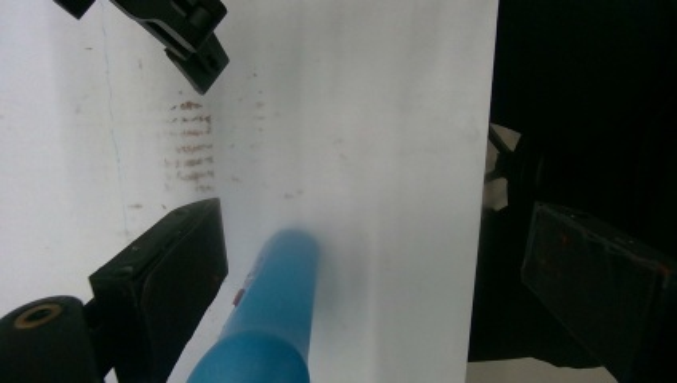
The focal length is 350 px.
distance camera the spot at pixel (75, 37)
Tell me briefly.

It's roughly 9.8 inches from the lens.

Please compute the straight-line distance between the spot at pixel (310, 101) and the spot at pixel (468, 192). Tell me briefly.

Approximately 5.7 inches.

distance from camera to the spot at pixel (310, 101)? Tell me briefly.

The spot at pixel (310, 101) sits about 10.2 inches away.

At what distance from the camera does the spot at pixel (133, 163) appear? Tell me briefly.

Roughly 10.3 inches from the viewpoint.

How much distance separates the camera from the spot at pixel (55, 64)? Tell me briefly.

I'd estimate 9.9 inches.

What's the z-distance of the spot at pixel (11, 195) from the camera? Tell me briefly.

Estimated at 10.3 inches.

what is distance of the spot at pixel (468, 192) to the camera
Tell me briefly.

Estimated at 11.0 inches.

